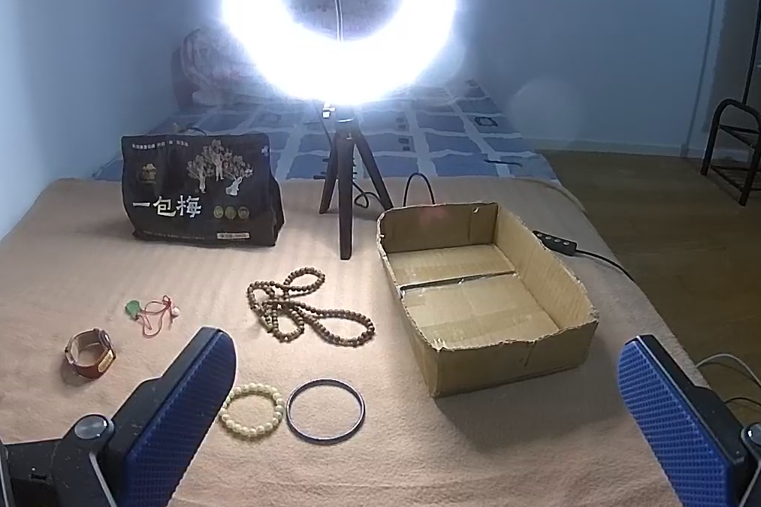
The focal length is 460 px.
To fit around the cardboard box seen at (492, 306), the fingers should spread 182 millimeters.
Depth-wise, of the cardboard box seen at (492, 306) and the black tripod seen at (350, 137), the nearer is the cardboard box.
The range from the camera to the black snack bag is 581 millimeters.
